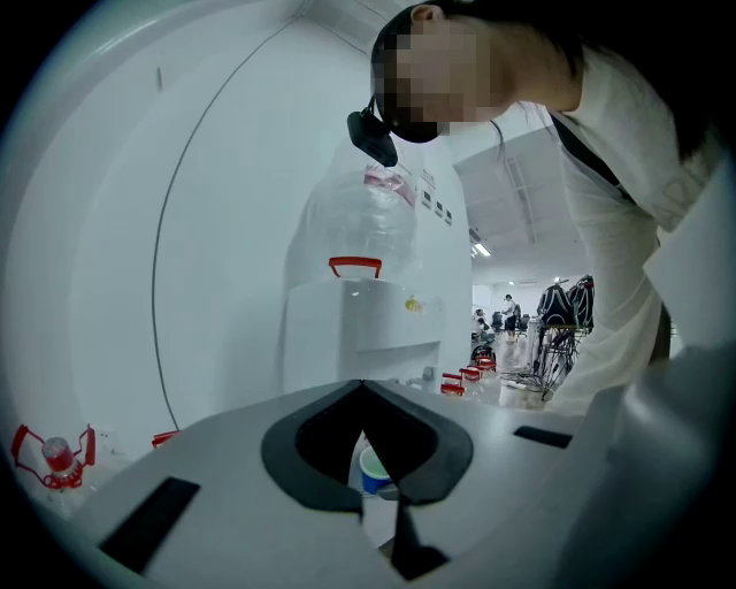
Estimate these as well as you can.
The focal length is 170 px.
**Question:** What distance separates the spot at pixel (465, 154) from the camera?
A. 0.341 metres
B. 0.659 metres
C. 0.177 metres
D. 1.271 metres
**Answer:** D

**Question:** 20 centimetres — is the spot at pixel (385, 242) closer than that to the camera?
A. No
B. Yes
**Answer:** A

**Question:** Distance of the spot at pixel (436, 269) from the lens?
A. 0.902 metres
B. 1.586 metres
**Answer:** A

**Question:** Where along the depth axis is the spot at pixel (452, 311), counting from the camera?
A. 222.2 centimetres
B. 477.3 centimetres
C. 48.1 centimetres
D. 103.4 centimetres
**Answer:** D

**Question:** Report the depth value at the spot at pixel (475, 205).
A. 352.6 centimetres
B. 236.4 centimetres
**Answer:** A

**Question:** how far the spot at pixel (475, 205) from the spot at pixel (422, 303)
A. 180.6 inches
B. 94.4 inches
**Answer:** A

